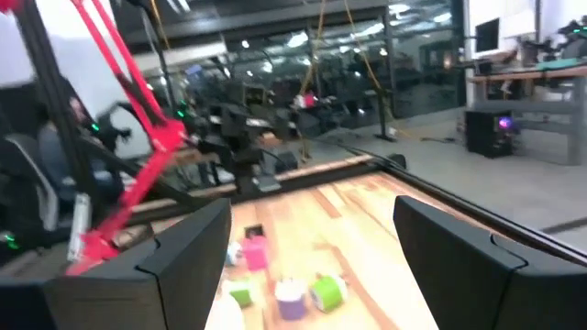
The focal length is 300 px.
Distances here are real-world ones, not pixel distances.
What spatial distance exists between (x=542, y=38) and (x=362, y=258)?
375.4 centimetres

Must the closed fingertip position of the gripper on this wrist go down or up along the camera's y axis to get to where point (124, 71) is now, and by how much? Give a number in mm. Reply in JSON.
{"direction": "up", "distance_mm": 159}

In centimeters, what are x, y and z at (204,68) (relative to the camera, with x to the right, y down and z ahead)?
(-101.8, -108.1, 342.2)

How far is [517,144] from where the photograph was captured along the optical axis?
2.992 m

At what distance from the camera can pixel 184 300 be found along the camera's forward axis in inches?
2.78

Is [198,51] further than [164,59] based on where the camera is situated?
Yes

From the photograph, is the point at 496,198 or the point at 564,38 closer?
the point at 496,198

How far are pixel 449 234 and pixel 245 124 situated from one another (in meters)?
0.522

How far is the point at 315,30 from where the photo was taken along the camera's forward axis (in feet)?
12.629

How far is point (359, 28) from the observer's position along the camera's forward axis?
156.04 inches

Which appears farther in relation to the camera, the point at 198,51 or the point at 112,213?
the point at 198,51

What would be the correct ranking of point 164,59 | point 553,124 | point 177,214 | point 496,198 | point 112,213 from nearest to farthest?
1. point 112,213
2. point 177,214
3. point 496,198
4. point 553,124
5. point 164,59

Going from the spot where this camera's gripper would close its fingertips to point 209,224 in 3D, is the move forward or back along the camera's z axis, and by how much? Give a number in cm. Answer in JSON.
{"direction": "back", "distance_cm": 2.4}

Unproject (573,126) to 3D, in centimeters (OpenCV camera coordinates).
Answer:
(241.4, -30.7, 255.1)

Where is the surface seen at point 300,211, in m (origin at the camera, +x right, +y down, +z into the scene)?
(0.016, 0.104, 0.644)

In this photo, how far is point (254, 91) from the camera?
61.5 centimetres

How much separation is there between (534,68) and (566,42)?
37.0 centimetres

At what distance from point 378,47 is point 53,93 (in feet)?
13.347

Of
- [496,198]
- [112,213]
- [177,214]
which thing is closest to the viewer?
[112,213]

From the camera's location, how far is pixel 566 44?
2.685m

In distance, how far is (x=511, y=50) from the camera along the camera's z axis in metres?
3.134

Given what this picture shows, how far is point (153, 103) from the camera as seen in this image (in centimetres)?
46.7

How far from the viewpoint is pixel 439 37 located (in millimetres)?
4161

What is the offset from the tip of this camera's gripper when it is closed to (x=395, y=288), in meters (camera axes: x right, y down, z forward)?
(0.116, 0.137, 0.259)

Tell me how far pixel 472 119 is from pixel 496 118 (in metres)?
0.259

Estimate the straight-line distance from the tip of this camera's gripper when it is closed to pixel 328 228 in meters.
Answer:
0.454

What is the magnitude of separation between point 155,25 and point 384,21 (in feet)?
9.379
